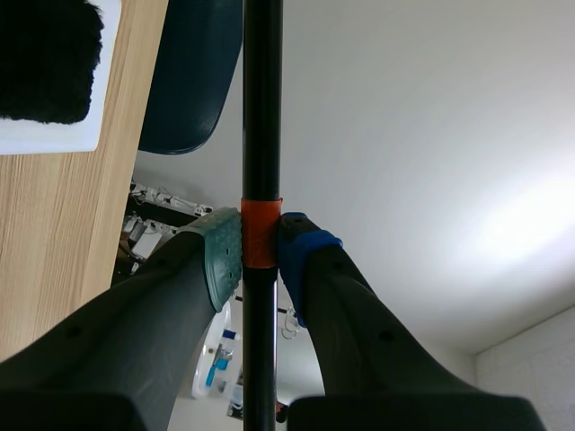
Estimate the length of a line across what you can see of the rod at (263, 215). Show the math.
Physical span ≈ 1.3 cm
Endpoints: (241, 215), (278, 215)
Span in pixels = 278 − 241 = 37 px
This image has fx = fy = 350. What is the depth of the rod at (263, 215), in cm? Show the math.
Distance = focal length × physical span / span in pixels = 350 × 1.3 / 37 = 12.3 cm
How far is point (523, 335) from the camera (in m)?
2.131
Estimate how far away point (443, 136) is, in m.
1.299
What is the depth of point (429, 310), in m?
2.155
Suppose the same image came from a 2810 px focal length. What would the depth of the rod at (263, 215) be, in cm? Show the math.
Distance = focal length × physical span / span in pixels = 2810 × 1.3 / 37 = 98.7 cm
